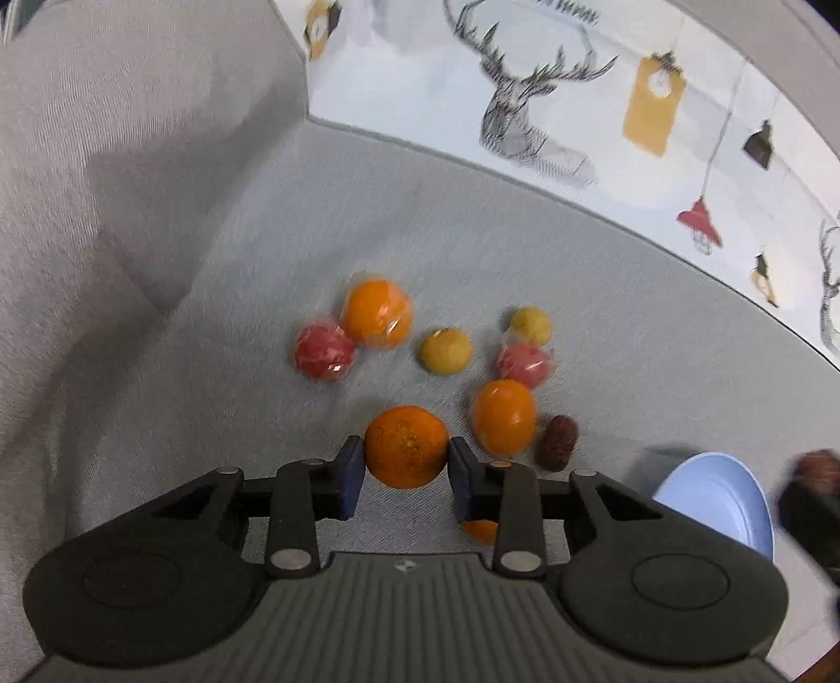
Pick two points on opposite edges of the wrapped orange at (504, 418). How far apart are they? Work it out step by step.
True size ≈ 3.6 cm
Edge pixels: (471, 422), (536, 415)
Size in the image = √((536 − 471)² + (422 − 415)²) = 65 px
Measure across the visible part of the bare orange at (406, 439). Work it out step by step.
True size ≈ 3.3 cm
Edge pixels: (406, 405), (406, 489)
Size in the image = 489 − 405 = 84 px
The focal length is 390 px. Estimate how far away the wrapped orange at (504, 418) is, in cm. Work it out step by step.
Depth = focal length × true size / size in the image = 390 × 3.6 / 65 = 21.6 cm
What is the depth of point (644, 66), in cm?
28.2
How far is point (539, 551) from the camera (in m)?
0.062
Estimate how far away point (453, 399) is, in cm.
22.4
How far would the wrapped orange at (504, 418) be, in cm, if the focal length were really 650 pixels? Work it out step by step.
Depth = focal length × true size / size in the image = 650 × 3.6 / 65 = 36.0 cm
